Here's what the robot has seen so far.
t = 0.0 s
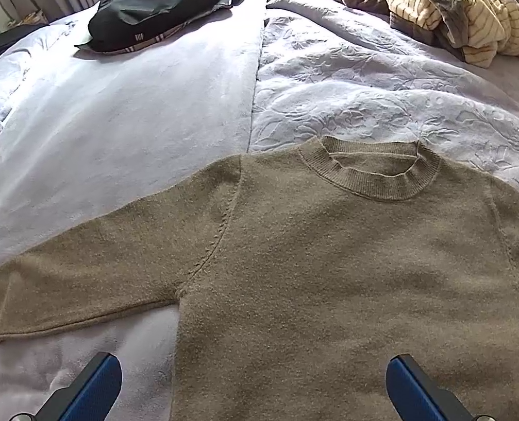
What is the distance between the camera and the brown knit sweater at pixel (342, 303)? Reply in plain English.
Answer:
Measured from the camera, the brown knit sweater at pixel (342, 303) is 27.4 centimeters away.
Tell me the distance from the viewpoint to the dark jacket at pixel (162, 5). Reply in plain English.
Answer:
Relative to the camera, the dark jacket at pixel (162, 5) sits at a depth of 57.4 centimeters.
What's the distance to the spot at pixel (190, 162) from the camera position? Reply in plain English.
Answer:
The camera's distance to the spot at pixel (190, 162) comes out to 38.5 centimeters.
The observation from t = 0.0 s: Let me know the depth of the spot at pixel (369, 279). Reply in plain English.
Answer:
From the lens, the spot at pixel (369, 279) is about 28.3 centimeters away.
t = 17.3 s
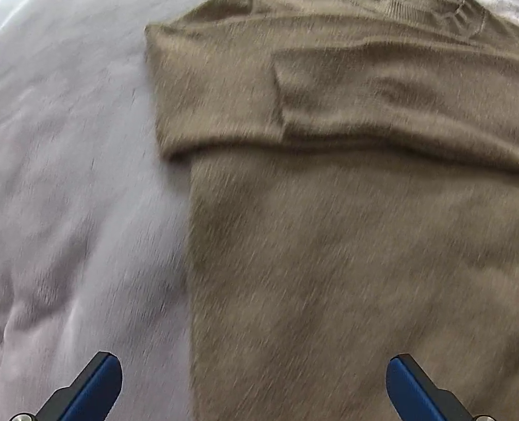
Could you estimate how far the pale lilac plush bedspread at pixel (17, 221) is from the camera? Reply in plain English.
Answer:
The distance from the camera to the pale lilac plush bedspread at pixel (17, 221) is 19.5 centimeters.
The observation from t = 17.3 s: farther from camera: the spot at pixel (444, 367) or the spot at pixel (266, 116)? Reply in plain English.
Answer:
Comparing the spot at pixel (266, 116) and the spot at pixel (444, 367), the more distant object is the spot at pixel (266, 116).
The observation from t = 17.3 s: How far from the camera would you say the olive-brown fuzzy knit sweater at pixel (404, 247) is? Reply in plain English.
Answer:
The olive-brown fuzzy knit sweater at pixel (404, 247) lies at roughly 17.4 centimeters from the camera.
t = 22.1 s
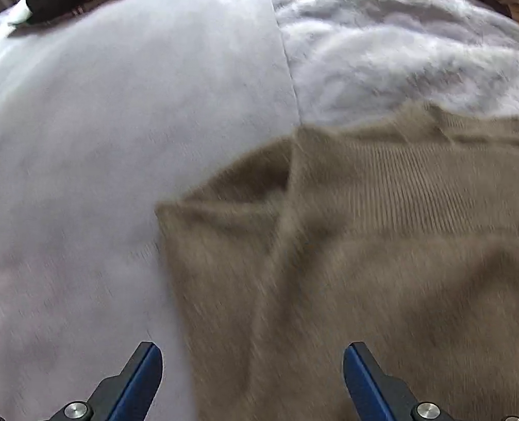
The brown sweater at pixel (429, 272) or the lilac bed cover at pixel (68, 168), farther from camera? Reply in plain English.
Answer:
From the camera's viewpoint, the farther of the brown sweater at pixel (429, 272) and the lilac bed cover at pixel (68, 168) is the lilac bed cover.
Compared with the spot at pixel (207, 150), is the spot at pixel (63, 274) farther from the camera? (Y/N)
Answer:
N.
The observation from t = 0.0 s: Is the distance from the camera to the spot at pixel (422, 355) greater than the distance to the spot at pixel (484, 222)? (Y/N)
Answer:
N.
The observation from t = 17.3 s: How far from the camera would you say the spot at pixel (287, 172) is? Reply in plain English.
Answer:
Relative to the camera, the spot at pixel (287, 172) sits at a depth of 18.9 centimeters.
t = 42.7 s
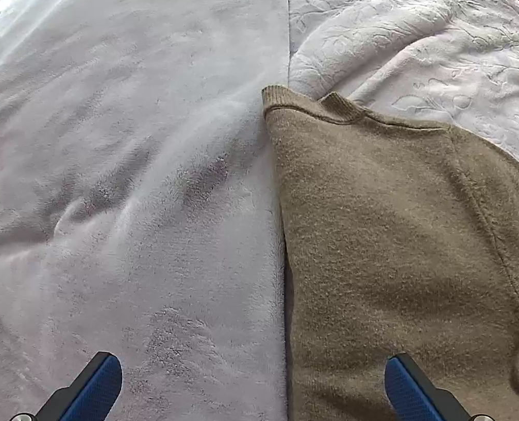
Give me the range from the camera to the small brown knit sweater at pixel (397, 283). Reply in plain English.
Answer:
The distance from the camera to the small brown knit sweater at pixel (397, 283) is 16.8 centimeters.
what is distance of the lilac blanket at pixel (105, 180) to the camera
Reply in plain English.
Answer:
The lilac blanket at pixel (105, 180) has a depth from the camera of 24.2 centimeters.
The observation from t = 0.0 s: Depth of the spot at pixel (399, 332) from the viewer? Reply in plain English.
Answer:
The camera is separated from the spot at pixel (399, 332) by 25.2 centimeters.
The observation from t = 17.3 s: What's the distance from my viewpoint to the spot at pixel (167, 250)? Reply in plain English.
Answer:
The spot at pixel (167, 250) lies at roughly 18.3 centimeters from the camera.
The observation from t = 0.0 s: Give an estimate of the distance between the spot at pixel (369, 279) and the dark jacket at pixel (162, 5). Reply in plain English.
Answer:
The actual distance between the spot at pixel (369, 279) and the dark jacket at pixel (162, 5) is close to 67.7 centimeters.
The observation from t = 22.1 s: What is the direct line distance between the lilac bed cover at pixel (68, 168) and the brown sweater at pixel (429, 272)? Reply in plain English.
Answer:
The 3D distance between the lilac bed cover at pixel (68, 168) and the brown sweater at pixel (429, 272) comes to 24.5 centimeters.
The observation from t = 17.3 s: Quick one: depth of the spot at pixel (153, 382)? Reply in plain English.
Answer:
The spot at pixel (153, 382) sits 15.7 centimeters from the camera.
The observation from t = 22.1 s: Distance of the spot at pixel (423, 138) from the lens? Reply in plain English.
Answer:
The range from the camera to the spot at pixel (423, 138) is 20.0 centimeters.
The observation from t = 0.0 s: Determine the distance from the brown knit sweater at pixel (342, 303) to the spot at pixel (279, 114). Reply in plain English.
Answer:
The Euclidean distance from the brown knit sweater at pixel (342, 303) to the spot at pixel (279, 114) measures 25.9 centimeters.
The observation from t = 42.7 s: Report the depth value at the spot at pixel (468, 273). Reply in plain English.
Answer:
The spot at pixel (468, 273) lies at roughly 16.5 centimeters from the camera.
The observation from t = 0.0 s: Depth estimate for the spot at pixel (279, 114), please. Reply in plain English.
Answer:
Seen from the camera, the spot at pixel (279, 114) lies at a depth of 41.2 centimeters.
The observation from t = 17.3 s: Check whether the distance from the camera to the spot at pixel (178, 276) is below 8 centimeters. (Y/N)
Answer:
N.
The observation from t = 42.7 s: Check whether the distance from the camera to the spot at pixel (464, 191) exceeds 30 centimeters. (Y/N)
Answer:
N.
